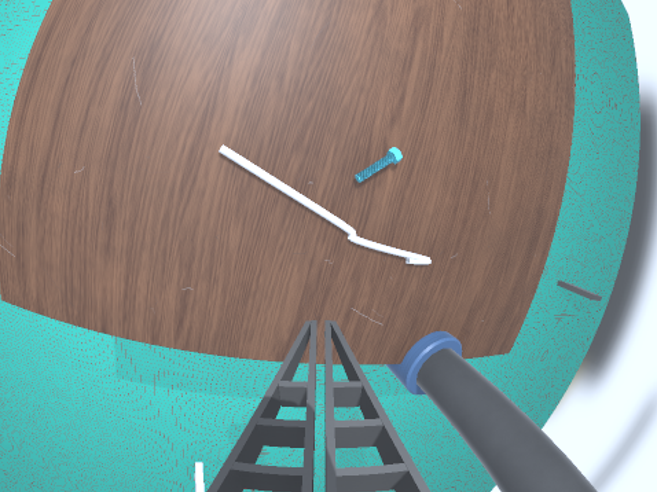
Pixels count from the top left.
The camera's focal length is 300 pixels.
| fingertip advance needed to reach the bolt | 7.1 inches |
| nearest to tool tip (the spot at pixel x=105, y=193 vs the spot at pixel x=502, y=195) | the spot at pixel x=105, y=193 |
| sideways alignment to the bolt | right: 2.0 inches |
| the spot at pixel x=380, y=208 sideways distance from gripper | right: 2.2 inches |
| Image up/down needed from the gripper's centerline for the bolt | up |
